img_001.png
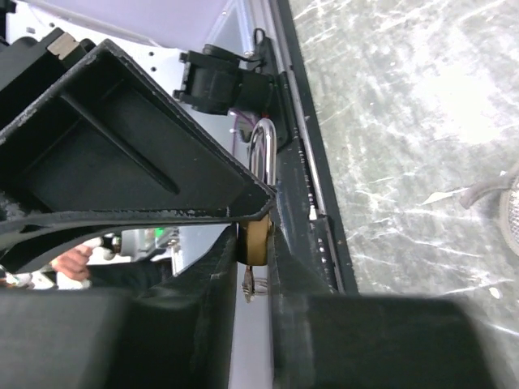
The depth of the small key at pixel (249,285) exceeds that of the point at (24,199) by three centimetres.
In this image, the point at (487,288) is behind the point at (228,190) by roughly thirteen centimetres.
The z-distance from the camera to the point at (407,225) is thirty-one centimetres.
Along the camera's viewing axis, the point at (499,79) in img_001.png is twenty-five centimetres out.
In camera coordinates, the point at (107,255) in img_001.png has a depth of one hundred five centimetres.
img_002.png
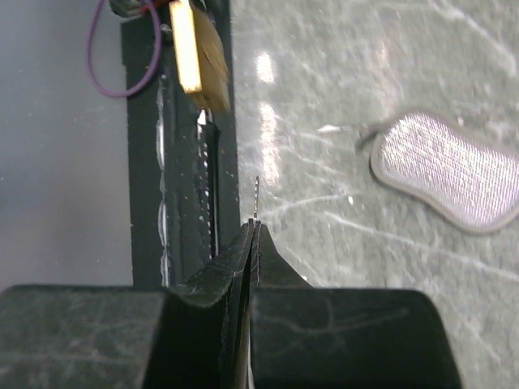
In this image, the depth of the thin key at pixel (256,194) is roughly thirty-nine centimetres.
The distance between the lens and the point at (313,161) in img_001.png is forty-three centimetres.
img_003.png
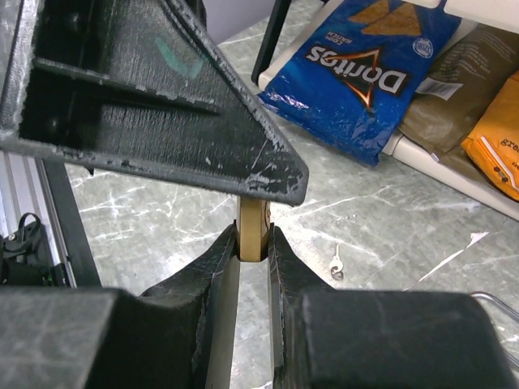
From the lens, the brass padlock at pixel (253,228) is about twelve centimetres away.
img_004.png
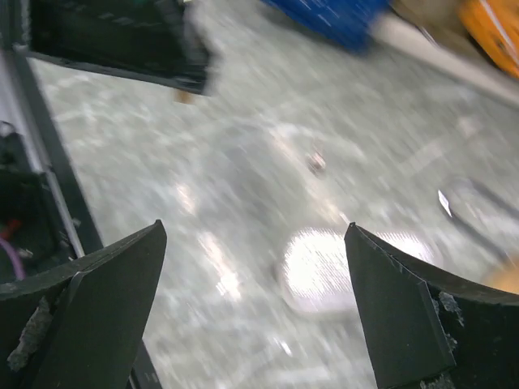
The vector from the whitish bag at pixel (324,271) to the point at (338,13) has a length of twenty-eight centimetres.
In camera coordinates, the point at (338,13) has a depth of thirty-four centimetres.
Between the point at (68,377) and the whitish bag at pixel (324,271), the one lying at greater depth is the whitish bag at pixel (324,271).
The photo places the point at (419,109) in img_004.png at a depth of thirty-five centimetres.
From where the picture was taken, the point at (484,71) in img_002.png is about thirty-four centimetres away.
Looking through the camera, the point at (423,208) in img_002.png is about thirty-four centimetres away.
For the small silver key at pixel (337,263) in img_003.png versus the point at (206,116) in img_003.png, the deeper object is the small silver key at pixel (337,263) in img_003.png.
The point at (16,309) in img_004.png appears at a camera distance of six centimetres.
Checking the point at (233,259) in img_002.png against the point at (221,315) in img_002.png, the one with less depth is the point at (221,315) in img_002.png.
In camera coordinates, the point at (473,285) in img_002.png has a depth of thirty-two centimetres.
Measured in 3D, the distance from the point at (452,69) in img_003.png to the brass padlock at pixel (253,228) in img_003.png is forty-one centimetres.
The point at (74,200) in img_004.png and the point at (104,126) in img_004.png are eleven centimetres apart.
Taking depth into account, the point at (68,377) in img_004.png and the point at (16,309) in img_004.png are three centimetres apart.
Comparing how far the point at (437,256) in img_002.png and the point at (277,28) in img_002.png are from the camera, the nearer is the point at (437,256) in img_002.png.
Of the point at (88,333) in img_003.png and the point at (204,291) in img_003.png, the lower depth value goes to the point at (88,333) in img_003.png.
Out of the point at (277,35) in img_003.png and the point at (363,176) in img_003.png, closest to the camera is the point at (363,176) in img_003.png.
